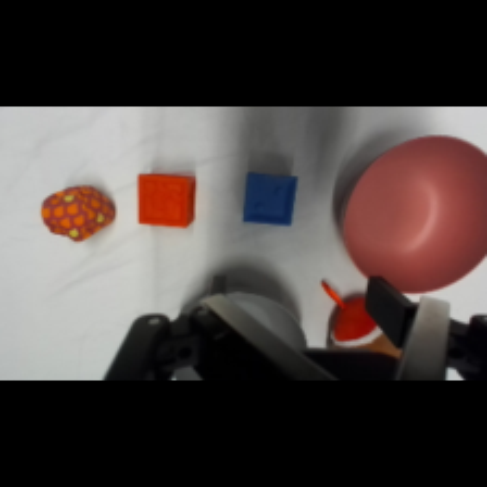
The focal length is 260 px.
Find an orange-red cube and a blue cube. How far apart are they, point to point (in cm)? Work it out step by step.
Orange-red cube: at (164, 201), depth ≈ 29.8 cm
Blue cube: at (270, 201), depth ≈ 30.0 cm
Offset in the image plane ≈ 12.1 cm
Depth offset = 30.0 - 29.8 = 0.2 cm
Total distance = √(offset in the image plane² + depth offset²) = √(12.1² + 0.2²) = 12.1 cm
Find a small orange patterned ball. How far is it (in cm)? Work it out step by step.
Location: (75, 214)
Edge pixels: (78, 188), (78, 240)
Apparent span = 240 - 188 = 52 px
Physical span ≈ 6.0 cm
Depth = focal length × physical span / apparent span = 260 × 6.0 / 52 = 30.0 cm
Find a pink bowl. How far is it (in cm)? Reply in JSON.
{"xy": [416, 220], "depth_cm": 34.9}
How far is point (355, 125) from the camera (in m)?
0.325
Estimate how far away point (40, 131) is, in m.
0.326
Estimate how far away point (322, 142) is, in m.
0.330
